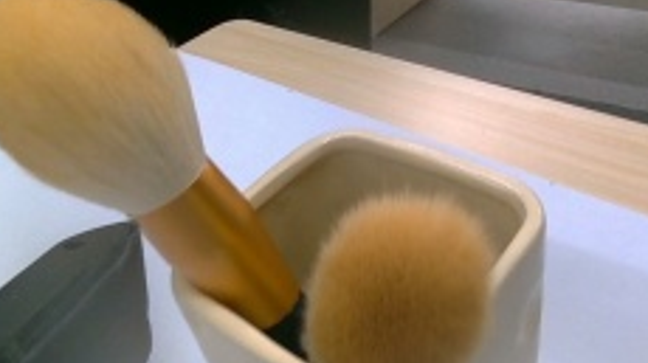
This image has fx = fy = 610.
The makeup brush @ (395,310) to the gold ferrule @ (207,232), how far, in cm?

6.8 cm.

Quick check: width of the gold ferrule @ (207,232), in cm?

2.2 cm.

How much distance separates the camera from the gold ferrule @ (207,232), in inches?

5.7 in.

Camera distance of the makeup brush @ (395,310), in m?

0.091 m.

